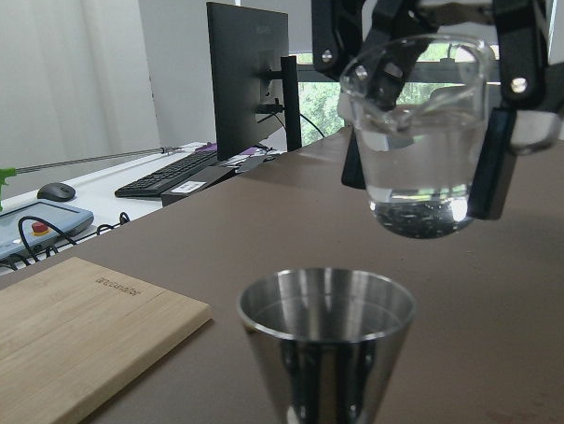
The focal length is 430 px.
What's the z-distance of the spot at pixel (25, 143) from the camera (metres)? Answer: The depth is 2.440 metres.
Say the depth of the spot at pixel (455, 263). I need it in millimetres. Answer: Somewhere near 538 millimetres.
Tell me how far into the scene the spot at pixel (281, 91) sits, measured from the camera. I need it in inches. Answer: I'd say 48.8 inches.
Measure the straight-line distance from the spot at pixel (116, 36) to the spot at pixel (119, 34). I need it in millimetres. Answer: roughly 26 millimetres
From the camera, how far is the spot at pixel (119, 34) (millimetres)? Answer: About 2253 millimetres from the camera.
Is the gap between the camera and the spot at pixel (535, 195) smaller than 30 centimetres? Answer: Nope
